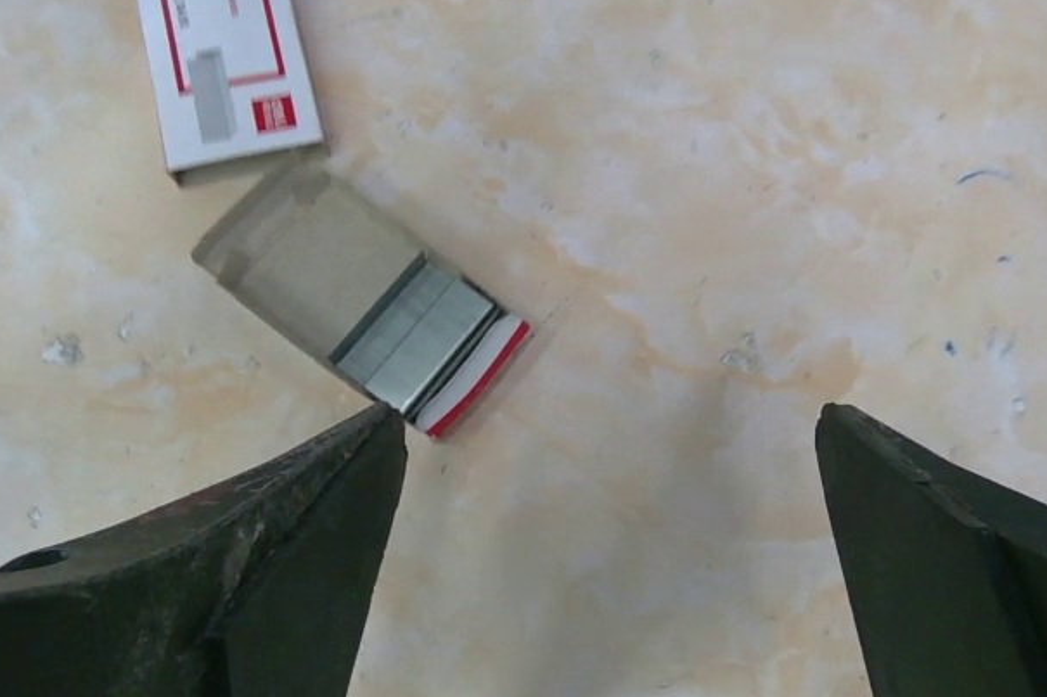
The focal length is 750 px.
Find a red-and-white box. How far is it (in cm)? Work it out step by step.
Location: (224, 51)
Edge pixels: (147, 59), (296, 27)
Size in the image = sqrt((296 - 147)^2 + (59 - 27)^2) = 152 px
Actual size: about 3.8 cm
Distance from the camera = focal length * actual size / size in the image = 750 * 3.8 / 152 = 18.8 cm
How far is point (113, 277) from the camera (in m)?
0.189
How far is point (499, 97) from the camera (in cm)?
21.7
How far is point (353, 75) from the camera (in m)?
0.213
